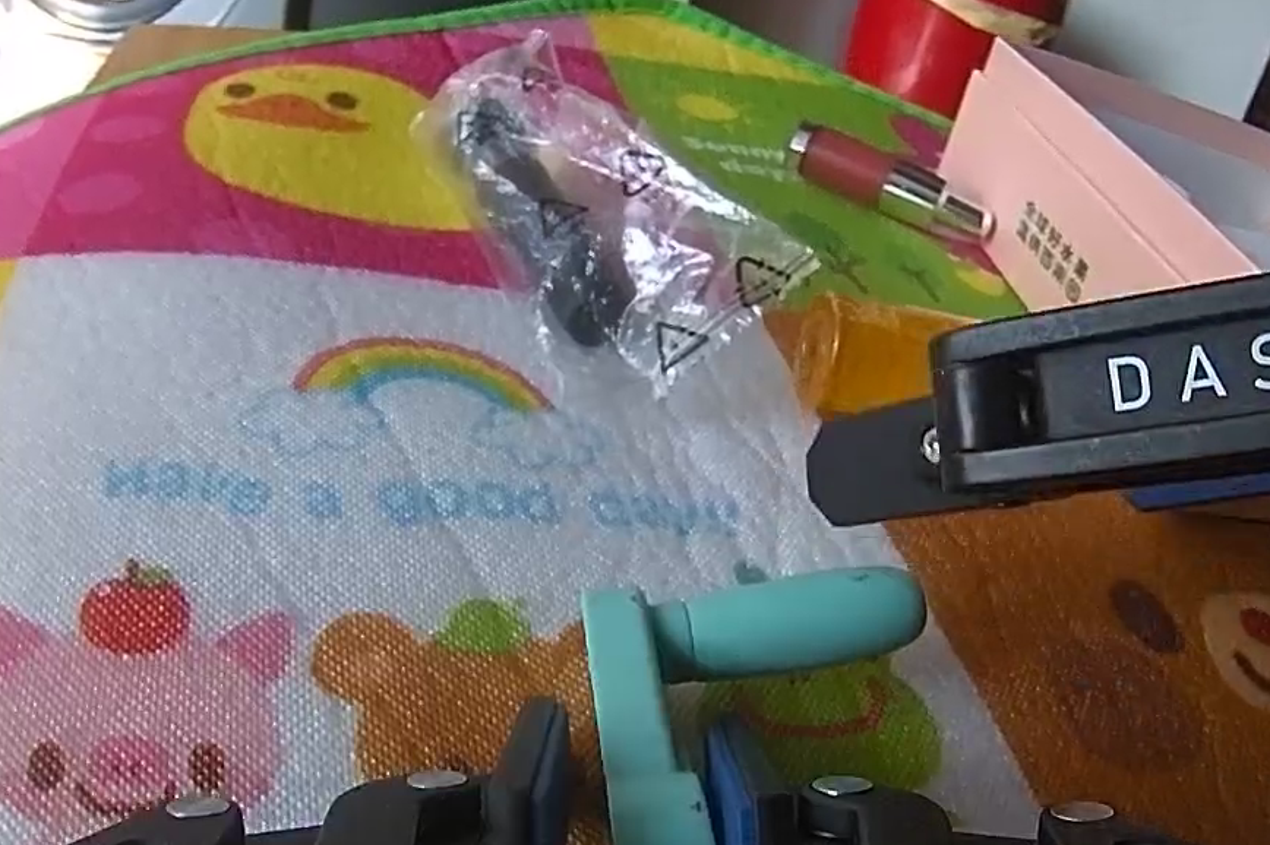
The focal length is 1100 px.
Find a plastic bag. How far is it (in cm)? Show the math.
Pixel: (635, 258)
Edge pixels: (534, 294), (657, 142)
Size in the image = sqrt((657 - 534)^2 + (294 - 142)^2) = 196 px
True size ≈ 4.9 cm
Depth = focal length * true size / size in the image = 1100 * 4.9 / 196 = 27.5 cm
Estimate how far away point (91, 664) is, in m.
0.156
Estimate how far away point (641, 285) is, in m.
0.262
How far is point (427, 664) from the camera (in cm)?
17.4
